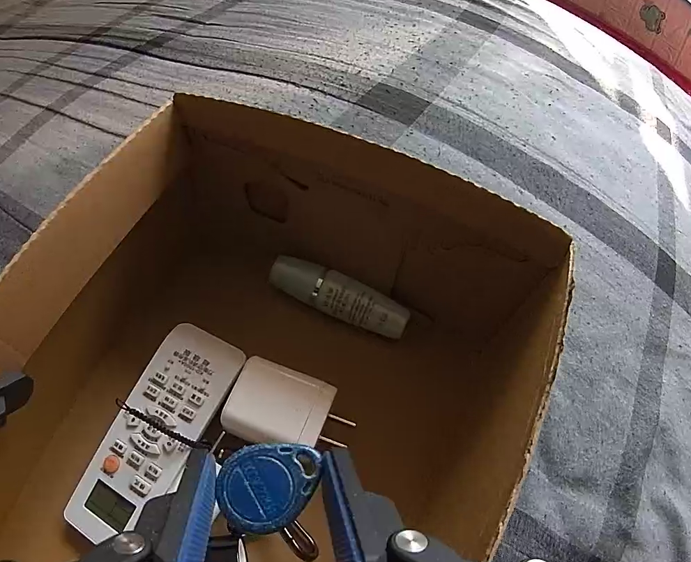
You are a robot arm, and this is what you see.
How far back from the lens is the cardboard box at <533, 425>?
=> Approx. 13.0 cm.
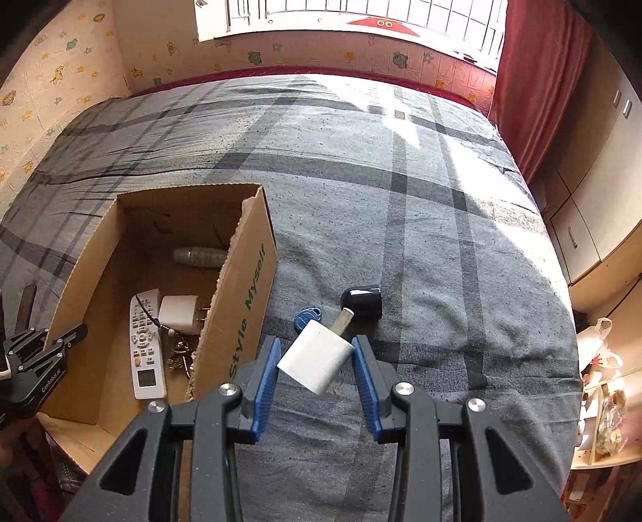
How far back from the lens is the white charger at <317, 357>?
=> Approx. 10.8 cm.
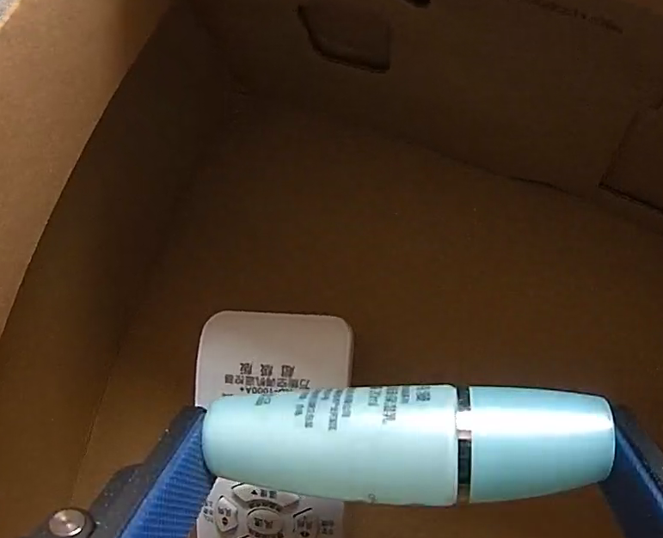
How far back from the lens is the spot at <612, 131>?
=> Approx. 12.9 cm.
